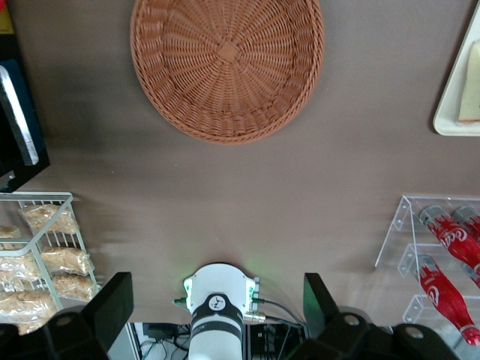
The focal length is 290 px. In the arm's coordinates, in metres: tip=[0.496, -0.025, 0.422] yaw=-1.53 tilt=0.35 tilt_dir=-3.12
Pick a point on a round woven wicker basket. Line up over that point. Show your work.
Round woven wicker basket: at (227, 67)
Where the gripper would land: (234, 100)
Error right in the image ≈ -0.011 m
Error up in the image ≈ 0.055 m
Image right, in the arm's axes = (cos(yaw), sin(yaw)) = (cos(-1.53), sin(-1.53)) = (0.041, -0.999)
Image up, in the arm's axes = (-sin(yaw), cos(yaw)) = (0.999, 0.041)
Move = error right * image right + error up * image up = -0.011 * (0.041, -0.999) + 0.055 * (0.999, 0.041) = (0.054, 0.013) m
Goal = tip + move = (0.496, -0.025) + (0.054, 0.013) = (0.550, -0.012) m
Distance to move = sqrt(0.054^2 + 0.013^2) = 0.056 m
Lined up to begin with (within 0.02 m)? 0.056 >= 0.02, so no
